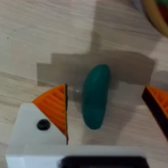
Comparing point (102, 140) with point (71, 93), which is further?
point (102, 140)

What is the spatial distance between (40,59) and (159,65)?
144 millimetres

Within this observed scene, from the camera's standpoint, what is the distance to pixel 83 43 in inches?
7.86

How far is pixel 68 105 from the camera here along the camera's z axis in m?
0.242

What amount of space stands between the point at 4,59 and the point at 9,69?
15 millimetres

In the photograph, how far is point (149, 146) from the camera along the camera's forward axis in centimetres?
28.5

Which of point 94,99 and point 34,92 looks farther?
point 34,92

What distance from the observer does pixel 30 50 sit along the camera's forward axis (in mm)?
201

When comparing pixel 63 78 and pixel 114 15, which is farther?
pixel 63 78

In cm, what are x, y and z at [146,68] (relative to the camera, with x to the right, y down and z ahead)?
(7.5, -1.9, 21.8)

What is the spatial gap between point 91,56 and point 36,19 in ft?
0.249

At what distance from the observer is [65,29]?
19.1 cm

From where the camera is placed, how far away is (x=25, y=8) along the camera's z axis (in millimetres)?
178

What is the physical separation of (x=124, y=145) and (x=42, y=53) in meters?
0.197

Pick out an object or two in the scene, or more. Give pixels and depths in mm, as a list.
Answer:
- vegetable [96, 95]: 199 mm

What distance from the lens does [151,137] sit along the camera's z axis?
276 mm

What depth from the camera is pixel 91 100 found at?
203 millimetres

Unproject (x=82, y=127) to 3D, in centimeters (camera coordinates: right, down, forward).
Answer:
(-0.2, 6.7, 26.4)
